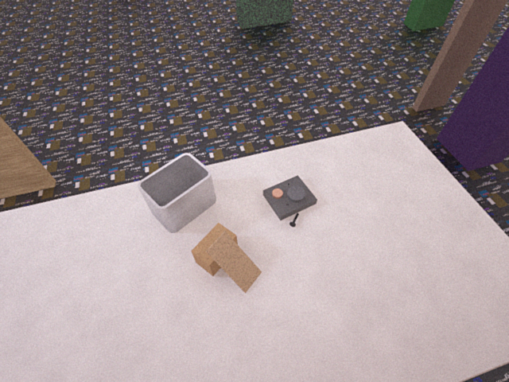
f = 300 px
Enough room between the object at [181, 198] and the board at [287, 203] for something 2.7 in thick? Yes
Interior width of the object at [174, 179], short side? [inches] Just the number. 3.2
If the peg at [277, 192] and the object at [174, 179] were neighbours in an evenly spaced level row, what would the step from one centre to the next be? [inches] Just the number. 8.4
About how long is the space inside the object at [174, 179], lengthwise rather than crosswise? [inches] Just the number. 4.8
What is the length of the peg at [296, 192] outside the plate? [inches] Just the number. 0.4
